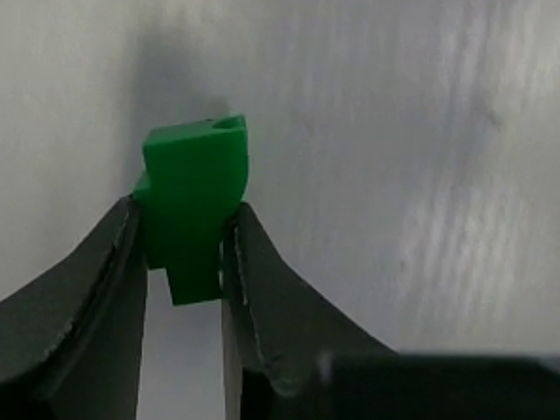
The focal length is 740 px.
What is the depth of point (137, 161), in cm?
16.4
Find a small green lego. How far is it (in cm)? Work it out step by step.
Pixel: (190, 190)
Edge pixels: (142, 210), (235, 210)
Apparent size = 235 - 142 = 93 px
Real size ≈ 1.7 cm
Depth = focal length * real size / apparent size = 740 * 1.7 / 93 = 13.5 cm
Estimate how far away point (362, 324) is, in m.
0.169
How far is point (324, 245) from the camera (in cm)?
16.5
